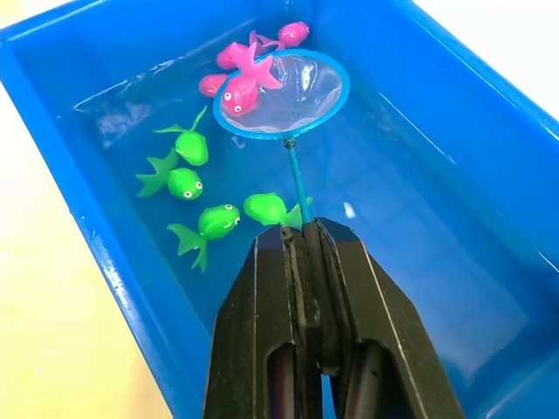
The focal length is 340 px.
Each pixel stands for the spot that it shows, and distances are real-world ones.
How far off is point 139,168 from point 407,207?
0.531 feet

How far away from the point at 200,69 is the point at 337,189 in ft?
0.418

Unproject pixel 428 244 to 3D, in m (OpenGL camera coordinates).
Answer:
(0.083, -0.021, -0.191)

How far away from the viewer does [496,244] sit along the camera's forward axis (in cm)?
19.3

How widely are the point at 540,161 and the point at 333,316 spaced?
0.504ft

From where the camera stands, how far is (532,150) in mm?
161

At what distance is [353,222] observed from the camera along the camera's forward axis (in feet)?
0.647

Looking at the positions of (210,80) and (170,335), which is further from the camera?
(210,80)

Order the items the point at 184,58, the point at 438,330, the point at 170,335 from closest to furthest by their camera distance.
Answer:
the point at 170,335 < the point at 438,330 < the point at 184,58

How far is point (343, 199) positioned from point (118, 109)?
0.506ft

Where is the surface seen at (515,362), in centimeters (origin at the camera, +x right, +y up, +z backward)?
(11.2, -7.3, -16.1)

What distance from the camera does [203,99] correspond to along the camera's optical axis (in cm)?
23.0

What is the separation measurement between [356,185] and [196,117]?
110 mm

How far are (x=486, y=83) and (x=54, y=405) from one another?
27.3 centimetres

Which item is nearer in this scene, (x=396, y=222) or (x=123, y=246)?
(x=123, y=246)

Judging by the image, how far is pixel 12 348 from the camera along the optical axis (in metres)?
0.189

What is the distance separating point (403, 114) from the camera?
0.221m

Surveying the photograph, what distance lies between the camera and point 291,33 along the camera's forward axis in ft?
0.764

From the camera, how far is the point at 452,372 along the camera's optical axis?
165 millimetres

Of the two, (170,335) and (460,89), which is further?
(460,89)

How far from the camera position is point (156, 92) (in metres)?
0.228

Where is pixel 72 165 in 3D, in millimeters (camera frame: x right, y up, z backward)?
(-83, 17, -137)

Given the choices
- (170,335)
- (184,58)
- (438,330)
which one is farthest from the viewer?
(184,58)
